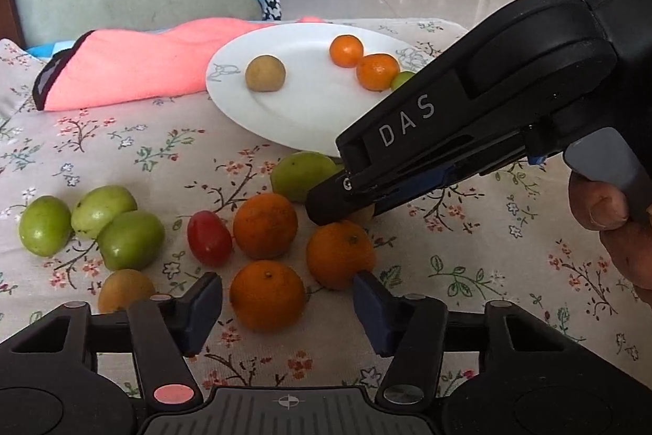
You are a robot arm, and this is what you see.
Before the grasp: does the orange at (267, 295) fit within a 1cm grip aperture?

No

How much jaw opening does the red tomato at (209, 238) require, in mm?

Approximately 20mm.

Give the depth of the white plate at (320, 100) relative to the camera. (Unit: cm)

I'd say 29.0cm.

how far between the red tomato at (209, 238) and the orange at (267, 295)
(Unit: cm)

It's about 4.5cm.

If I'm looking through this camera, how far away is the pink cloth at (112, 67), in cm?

Looks like 29.2cm.

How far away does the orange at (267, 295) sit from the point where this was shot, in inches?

Depth: 6.1in.

